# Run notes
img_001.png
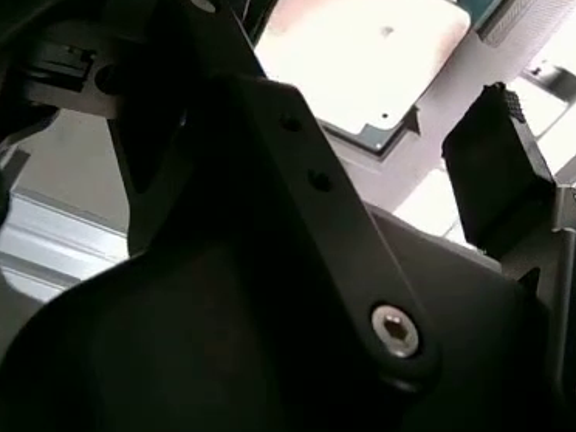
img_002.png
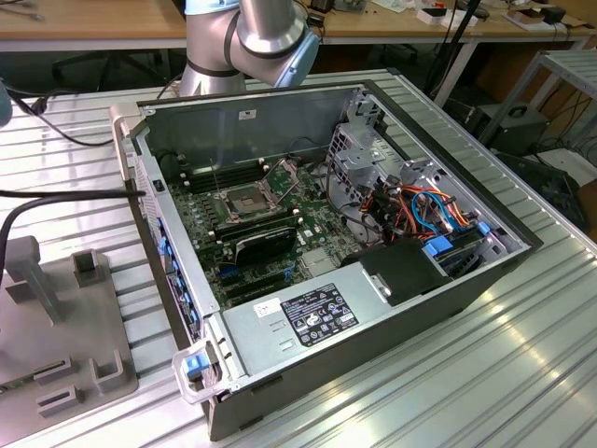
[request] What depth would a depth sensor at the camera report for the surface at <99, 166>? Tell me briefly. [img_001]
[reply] I'd say 19.0 cm.
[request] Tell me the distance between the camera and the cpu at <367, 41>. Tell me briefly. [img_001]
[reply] Its depth is about 14.3 cm.
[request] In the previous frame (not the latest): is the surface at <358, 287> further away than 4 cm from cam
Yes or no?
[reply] yes
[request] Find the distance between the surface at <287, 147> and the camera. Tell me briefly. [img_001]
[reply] The surface at <287, 147> sits about 8.5 cm away.
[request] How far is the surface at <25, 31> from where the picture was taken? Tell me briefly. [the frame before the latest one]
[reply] It's 8.8 cm away.
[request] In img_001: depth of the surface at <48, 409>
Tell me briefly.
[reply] Somewhere near 5.9 cm.
